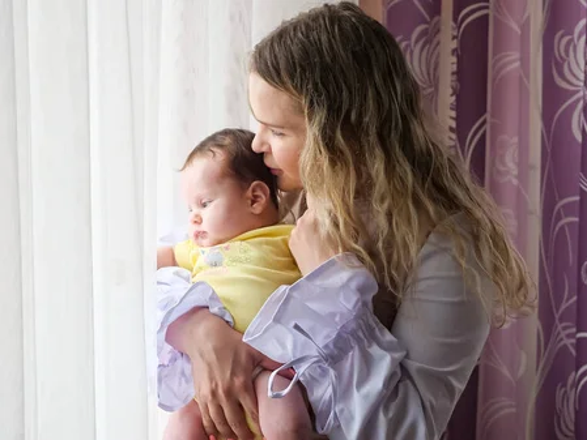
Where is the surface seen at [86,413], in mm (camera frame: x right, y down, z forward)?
(-231, 216, 955)

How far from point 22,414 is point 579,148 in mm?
1422

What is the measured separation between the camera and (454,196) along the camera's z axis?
1239mm

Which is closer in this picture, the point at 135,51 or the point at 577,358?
the point at 135,51

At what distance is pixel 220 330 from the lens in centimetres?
114

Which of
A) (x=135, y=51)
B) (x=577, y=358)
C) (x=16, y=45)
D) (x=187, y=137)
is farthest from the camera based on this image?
(x=577, y=358)

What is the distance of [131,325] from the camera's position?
3.40 ft

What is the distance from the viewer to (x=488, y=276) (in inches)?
47.5

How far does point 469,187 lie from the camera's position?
1.28 m

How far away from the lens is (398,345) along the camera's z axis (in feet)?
3.74

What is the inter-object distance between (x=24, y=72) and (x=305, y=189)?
48 cm

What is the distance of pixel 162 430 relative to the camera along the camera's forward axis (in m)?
1.31

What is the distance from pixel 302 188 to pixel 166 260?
0.78ft

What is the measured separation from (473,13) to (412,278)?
0.94 metres

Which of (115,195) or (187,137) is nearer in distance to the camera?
(115,195)

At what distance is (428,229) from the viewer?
1.20m

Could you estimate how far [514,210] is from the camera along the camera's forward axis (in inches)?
77.3

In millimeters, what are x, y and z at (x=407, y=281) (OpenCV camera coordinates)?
(155, 84, 1173)

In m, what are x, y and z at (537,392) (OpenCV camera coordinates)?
(0.56, 0.40, 1.99)

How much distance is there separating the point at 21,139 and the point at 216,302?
1.24 ft

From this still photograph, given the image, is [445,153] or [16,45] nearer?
[16,45]

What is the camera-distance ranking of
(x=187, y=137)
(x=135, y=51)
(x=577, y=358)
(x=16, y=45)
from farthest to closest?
(x=577, y=358) > (x=187, y=137) > (x=135, y=51) > (x=16, y=45)

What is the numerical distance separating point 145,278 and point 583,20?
1241 mm
